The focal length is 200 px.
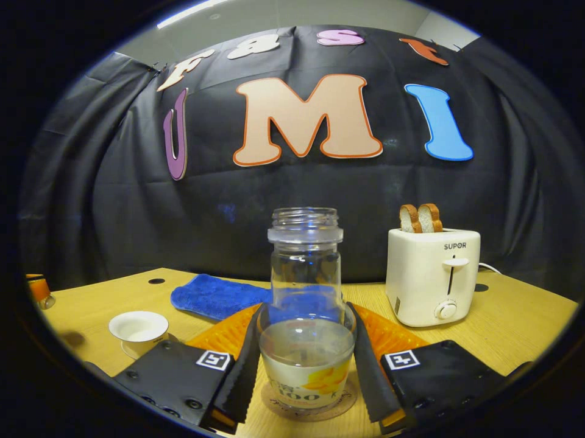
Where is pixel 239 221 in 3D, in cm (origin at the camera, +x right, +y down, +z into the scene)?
(-15.4, 0.6, 55.0)

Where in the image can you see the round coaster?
(339, 406)

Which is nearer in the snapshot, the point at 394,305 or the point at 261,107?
the point at 394,305

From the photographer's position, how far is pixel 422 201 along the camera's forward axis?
0.45 m

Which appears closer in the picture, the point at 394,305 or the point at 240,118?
the point at 394,305

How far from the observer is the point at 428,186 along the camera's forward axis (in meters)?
0.44

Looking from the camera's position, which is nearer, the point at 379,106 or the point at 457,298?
the point at 457,298

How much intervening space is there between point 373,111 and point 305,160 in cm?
27.4

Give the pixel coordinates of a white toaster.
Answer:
(432, 277)

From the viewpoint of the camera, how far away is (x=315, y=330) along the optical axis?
0.303 feet

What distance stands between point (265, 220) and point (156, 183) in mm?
420

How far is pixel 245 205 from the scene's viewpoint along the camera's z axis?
0.55m

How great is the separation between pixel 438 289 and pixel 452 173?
433 millimetres

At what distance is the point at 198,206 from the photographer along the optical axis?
544 millimetres

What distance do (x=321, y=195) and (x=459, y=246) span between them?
14.24 inches

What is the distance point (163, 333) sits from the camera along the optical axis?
163 millimetres

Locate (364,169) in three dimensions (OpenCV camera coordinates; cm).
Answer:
(18.9, -15.3, 47.7)

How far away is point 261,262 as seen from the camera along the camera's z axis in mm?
555

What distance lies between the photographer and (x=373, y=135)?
46.1 centimetres
